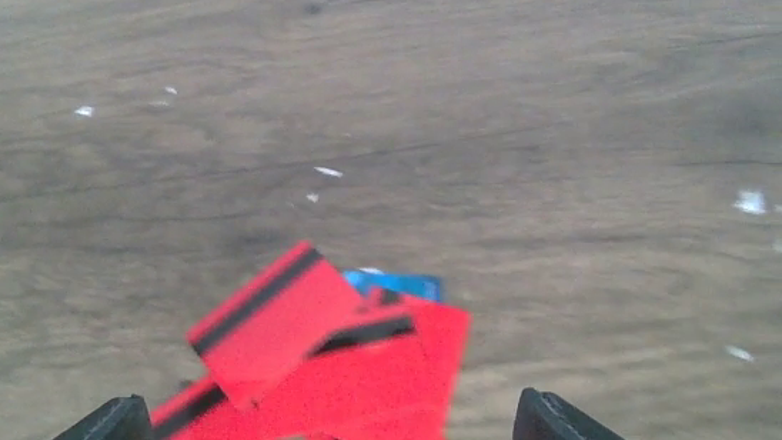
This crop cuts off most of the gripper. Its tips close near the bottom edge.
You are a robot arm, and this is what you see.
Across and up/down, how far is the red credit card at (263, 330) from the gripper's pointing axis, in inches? left: 1.5, down: 4.1
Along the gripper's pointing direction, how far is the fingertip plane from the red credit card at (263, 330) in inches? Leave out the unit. 6.9
